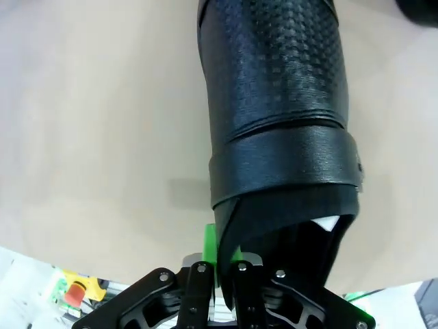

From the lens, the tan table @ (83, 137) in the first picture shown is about 0.188 metres away.
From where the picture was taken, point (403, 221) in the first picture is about 0.206 metres away.
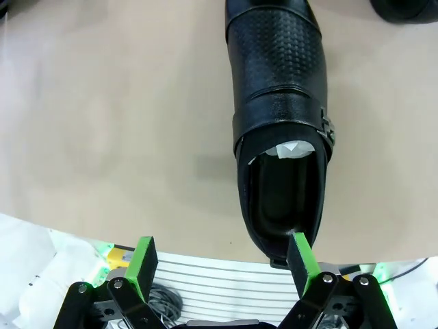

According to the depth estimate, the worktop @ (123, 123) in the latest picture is 0.272 metres from the camera.
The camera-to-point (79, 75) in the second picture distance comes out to 0.258 metres.
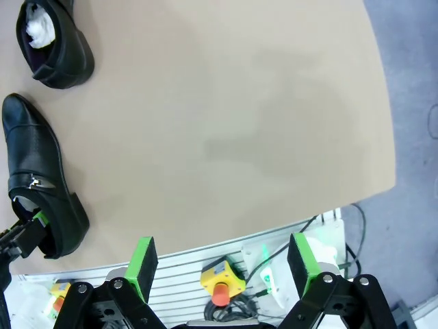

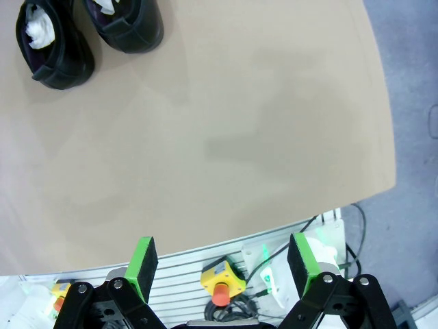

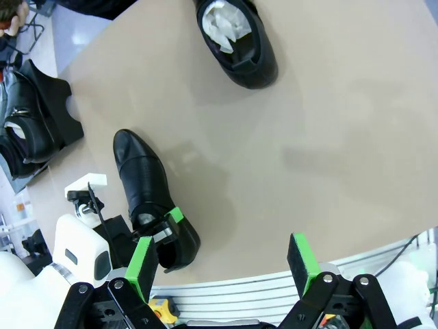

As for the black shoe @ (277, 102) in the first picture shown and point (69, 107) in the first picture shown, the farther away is point (69, 107) in the first picture shown.
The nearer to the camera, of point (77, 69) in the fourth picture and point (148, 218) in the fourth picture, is point (77, 69) in the fourth picture.
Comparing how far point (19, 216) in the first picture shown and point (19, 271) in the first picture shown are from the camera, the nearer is point (19, 216) in the first picture shown.
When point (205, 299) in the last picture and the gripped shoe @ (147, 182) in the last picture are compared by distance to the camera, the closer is the gripped shoe @ (147, 182) in the last picture.
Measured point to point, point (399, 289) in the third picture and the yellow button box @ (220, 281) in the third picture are 2.049 metres apart.
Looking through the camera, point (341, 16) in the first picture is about 0.138 metres away.
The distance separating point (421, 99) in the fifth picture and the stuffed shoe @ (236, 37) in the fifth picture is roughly 0.291 metres.
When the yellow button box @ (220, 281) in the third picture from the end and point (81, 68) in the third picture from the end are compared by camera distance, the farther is the yellow button box @ (220, 281) in the third picture from the end.
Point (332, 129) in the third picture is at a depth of 0.325 metres.
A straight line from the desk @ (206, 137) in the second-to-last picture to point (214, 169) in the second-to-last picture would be 0.047 metres long.
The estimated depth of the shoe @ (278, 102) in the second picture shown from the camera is 0.153 metres.
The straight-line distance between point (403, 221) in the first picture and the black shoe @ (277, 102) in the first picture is 0.222 metres.
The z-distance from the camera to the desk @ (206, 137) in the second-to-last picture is 0.333 metres.
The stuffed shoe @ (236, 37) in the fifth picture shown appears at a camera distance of 0.316 metres.
